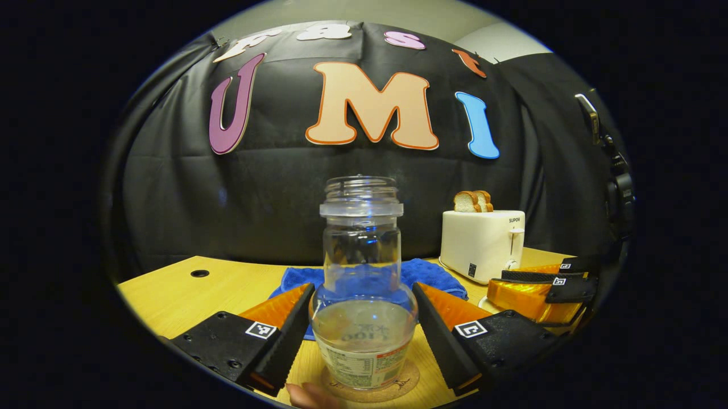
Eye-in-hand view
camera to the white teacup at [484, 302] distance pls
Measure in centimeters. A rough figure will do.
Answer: Somewhere near 20 cm.
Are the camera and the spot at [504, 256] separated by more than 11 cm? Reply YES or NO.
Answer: YES
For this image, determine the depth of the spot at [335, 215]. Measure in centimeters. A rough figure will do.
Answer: Roughly 9 cm from the viewpoint.
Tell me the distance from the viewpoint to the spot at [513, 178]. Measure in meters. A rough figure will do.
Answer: Approximately 0.52 m.
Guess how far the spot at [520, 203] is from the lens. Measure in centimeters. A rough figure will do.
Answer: Roughly 53 cm.
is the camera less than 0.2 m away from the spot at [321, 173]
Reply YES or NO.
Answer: NO
